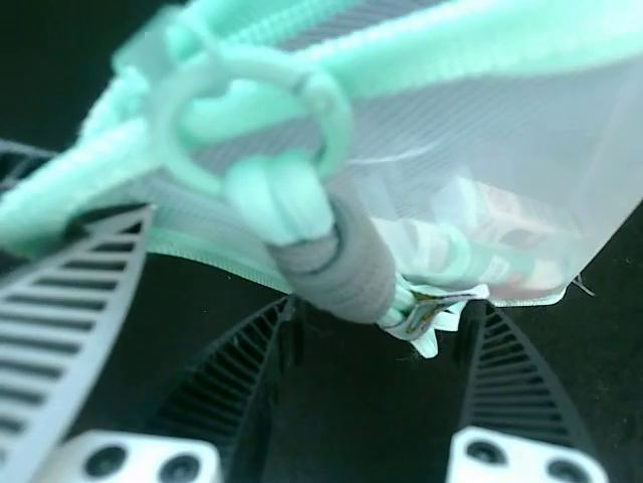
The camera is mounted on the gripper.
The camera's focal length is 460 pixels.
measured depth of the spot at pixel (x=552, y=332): 23.8 cm
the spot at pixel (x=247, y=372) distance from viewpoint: 10.4 cm
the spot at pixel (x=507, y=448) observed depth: 7.7 cm
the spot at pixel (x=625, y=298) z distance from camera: 23.0 cm
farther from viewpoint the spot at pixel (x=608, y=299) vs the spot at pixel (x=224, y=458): the spot at pixel (x=608, y=299)
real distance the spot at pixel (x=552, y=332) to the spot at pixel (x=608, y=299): 3.2 cm
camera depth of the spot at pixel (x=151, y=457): 7.5 cm
